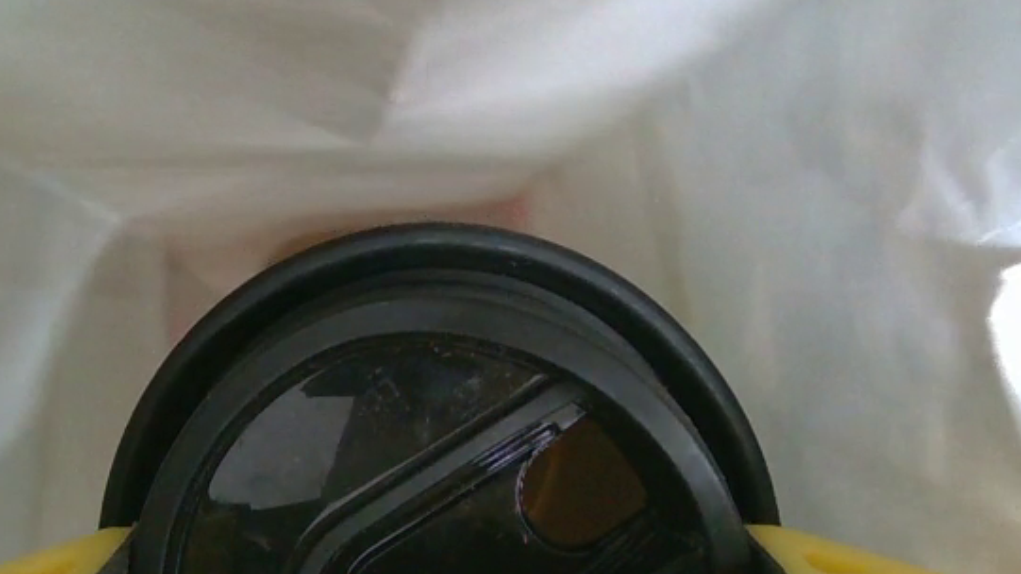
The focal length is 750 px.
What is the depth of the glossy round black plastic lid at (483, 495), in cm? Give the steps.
Actual size: about 6.6 cm
Edges: (146, 493), (733, 497)
Apparent size = sqrt((733 - 146)^2 + (497 - 493)^2) = 587 px
Depth = focal length * actual size / apparent size = 750 * 6.6 / 587 = 8.4 cm
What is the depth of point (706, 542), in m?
0.081
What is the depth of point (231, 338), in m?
0.093
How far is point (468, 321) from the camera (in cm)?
8.3
